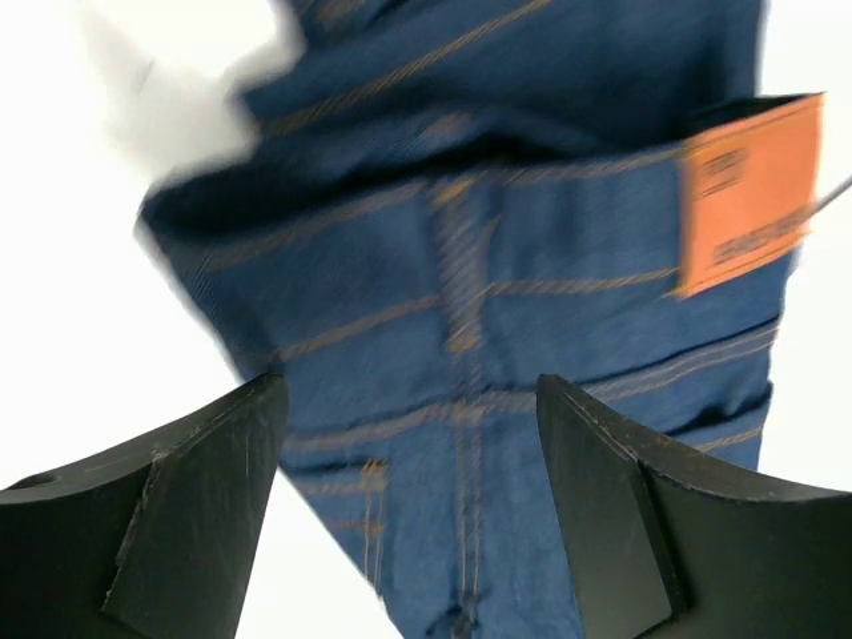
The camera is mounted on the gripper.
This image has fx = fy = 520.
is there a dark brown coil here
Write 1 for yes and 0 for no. 0
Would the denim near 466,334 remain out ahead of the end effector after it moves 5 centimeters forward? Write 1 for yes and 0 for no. 0
